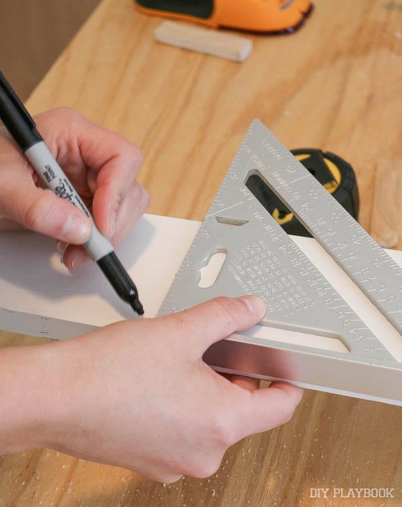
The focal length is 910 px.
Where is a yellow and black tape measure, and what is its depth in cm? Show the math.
Pixel: (325, 175)
Edge pixels: (264, 205), (354, 173)
Size in pixels = √((354 − 264)² + (205 − 173)²) = 96 px
Actual size ≈ 6.5 cm
Distance = focal length × actual size ÷ size in pixels = 910 × 6.5 ÷ 96 = 61.6 cm
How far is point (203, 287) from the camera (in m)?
0.493
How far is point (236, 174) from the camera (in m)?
0.549
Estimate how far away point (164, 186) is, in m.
0.675
